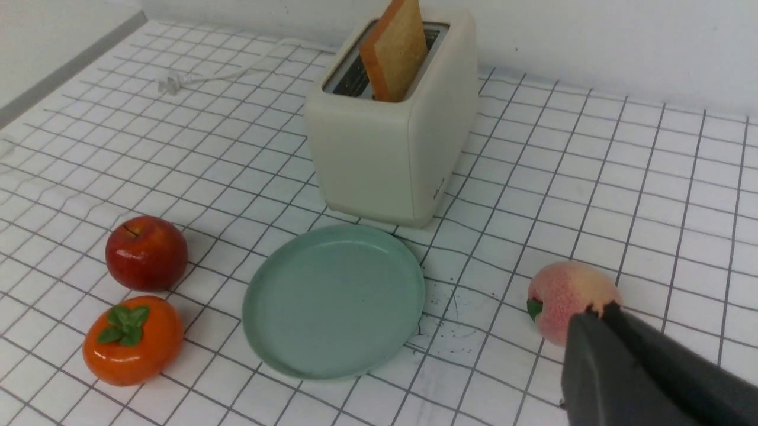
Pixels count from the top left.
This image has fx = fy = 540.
Prompt: Could a parallel gripper set to 0.39 m close around the plate at x=333, y=303?
A. Yes
B. No
Response: A.

Prompt: Now determine: the plate at x=333, y=303 or the peach at x=569, y=287, which is farther from the camera?
A. the peach
B. the plate
Response: B.

Prompt: If you stretched a string from the peach at x=569, y=287 straight to the plate at x=333, y=303, how long would it be?
A. 0.24 m
B. 0.14 m
Response: A.

